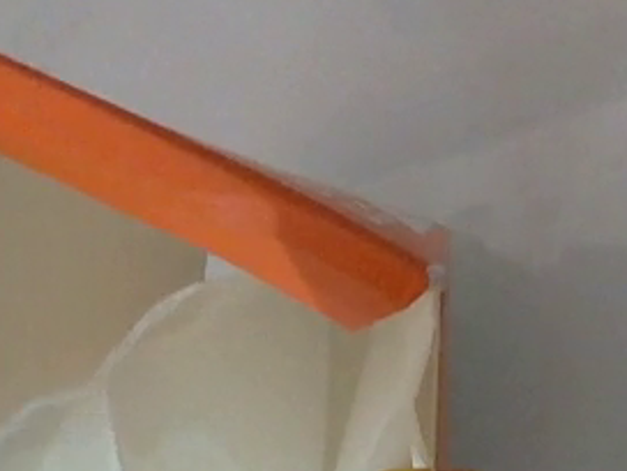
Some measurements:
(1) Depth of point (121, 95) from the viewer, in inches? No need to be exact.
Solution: 10 inches
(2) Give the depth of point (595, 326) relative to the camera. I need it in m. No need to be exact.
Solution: 0.22 meters
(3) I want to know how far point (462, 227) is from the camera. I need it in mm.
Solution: 228 millimeters
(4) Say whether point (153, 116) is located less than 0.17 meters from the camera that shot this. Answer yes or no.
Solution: no
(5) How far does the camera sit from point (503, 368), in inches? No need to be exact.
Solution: 9 inches
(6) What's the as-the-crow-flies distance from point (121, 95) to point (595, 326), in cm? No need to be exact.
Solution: 14 centimeters
